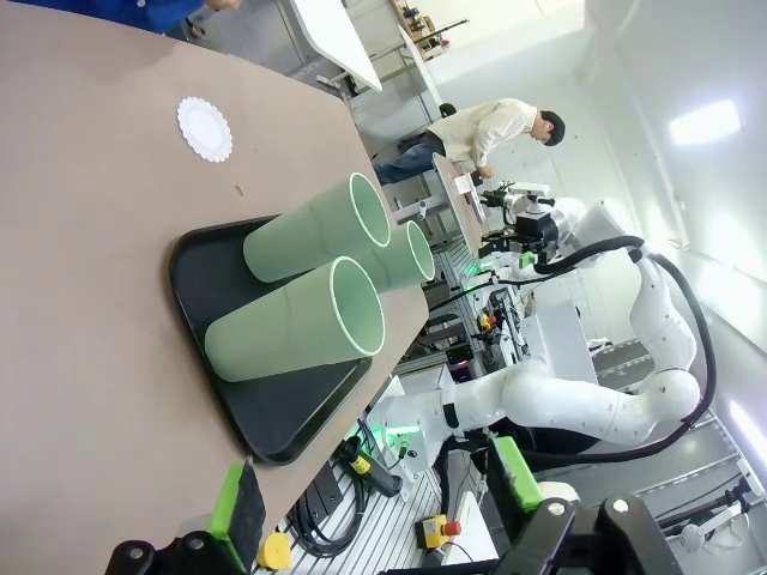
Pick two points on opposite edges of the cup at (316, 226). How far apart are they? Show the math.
Actual span ≈ 16.4 cm
Edge pixels: (243, 250), (382, 205)
Span in the image = √((382 - 243)² + (250 - 205)²) = 146 px
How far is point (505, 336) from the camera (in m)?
2.333
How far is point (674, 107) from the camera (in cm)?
273.3
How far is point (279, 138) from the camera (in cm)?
60.1
